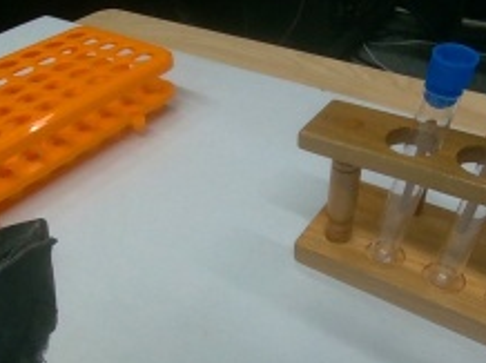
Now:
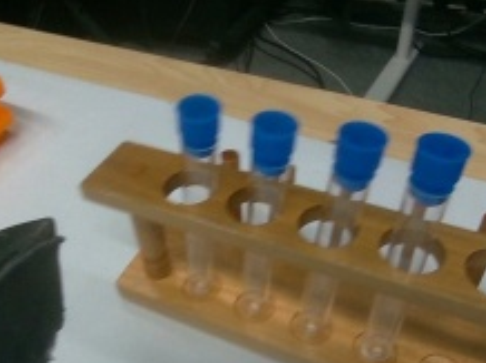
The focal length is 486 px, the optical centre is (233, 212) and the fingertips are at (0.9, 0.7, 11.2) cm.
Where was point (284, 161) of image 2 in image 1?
out of view
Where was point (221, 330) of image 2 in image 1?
[406, 298]
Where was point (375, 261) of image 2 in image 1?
out of view
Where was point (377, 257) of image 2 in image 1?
out of view
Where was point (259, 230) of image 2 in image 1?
out of view
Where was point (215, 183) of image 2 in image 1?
[441, 140]
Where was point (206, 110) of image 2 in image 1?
[464, 55]
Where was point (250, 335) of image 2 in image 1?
[442, 304]
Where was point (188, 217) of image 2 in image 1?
[418, 166]
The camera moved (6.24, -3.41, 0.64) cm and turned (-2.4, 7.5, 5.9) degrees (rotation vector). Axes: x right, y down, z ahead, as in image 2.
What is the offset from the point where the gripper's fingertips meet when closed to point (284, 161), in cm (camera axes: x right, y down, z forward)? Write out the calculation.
Match in image 1: out of view, so can't triangulate
Depth ~ 16.7 cm
Right of the camera = (x - centre x) * depth / focal length = (284 - 233) * 16.7 / 486 = 1.8 cm
Down from the camera = (y - centre y) * depth / focal length = (161 - 212) * 16.7 / 486 = -1.8 cm
Offset = (right, down, depth) - fingertips = (1.8, -1.8, 16.7) - (0.9, 0.7, 11.2) = (0.9, -2.5, 5.5) cm
Between the fingers? no
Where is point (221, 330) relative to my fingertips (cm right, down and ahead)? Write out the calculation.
Match in image 1: (406, 298)
Lens distortion: small
Corrected for the turn = (406, 298) rotated by (2.4, -7.5, -5.9) degrees = (343, 260)
Parallax in x = 343 - 221 = 122 px
Pixels from centre = 343 - 233 = 110 px
Depth = (focal length * move right - pixels from centre * move ahead) / parallax = (486 * 6.24 - 110 * 0.64) / 122 = (3032.64 - 70.4) / 122 = 2962.24 / 122 = 24.3 cm
Right of the camera = (x - centre x) * depth / focal length = (221 - 233) * 24.3 / 486 = -0.6 cm
Down from the camera = (y - centre y) * depth / focal length = (330 - 212) * 24.3 / 486 = 5.9 cm
Offset = (right, down, depth) - fingertips = (-0.6, 5.9, 24.3) - (0.9, 0.7, 11.2) = (-1.5, 5.2, 13.1) cm
Between the fingers? no
